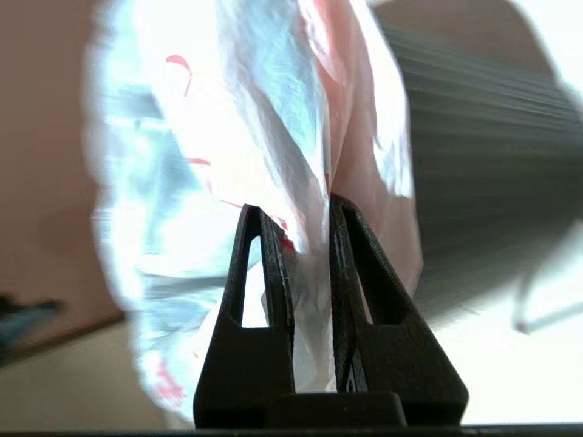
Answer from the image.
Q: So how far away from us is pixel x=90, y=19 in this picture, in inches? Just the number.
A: 21.5
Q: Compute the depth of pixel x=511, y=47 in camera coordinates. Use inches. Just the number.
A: 12.1
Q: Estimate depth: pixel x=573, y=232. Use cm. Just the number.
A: 31.1
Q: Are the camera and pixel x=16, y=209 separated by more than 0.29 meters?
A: Yep.
